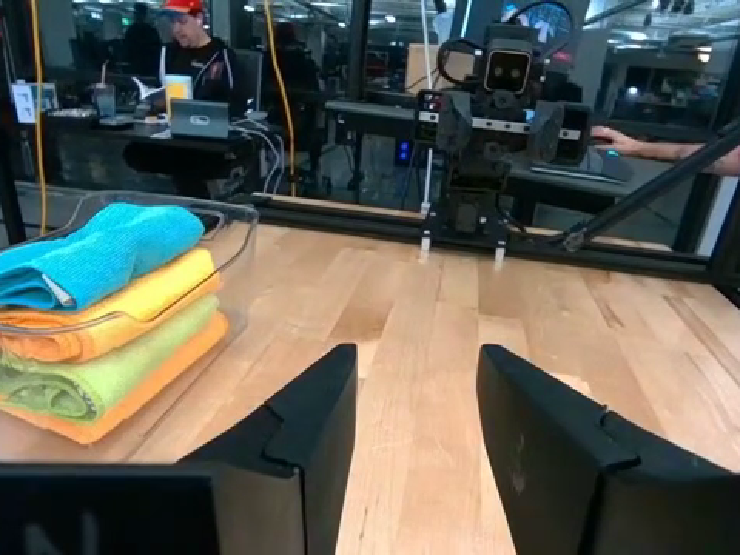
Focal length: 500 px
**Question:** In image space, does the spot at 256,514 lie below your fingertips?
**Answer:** yes

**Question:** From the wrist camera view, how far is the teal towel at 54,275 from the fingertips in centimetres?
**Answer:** 26.2 cm

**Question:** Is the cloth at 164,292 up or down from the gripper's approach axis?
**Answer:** down

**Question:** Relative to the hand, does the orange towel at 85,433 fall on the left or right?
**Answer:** left

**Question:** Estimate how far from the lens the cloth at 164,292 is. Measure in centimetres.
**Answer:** 35.5 cm

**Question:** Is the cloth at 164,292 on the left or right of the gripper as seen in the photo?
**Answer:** left

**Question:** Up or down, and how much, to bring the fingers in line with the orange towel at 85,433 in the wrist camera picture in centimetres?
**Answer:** down by 13.8 cm

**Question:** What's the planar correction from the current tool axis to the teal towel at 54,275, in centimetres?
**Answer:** left by 19.5 cm; down by 3.7 cm

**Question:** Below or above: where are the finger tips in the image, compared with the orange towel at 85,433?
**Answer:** above

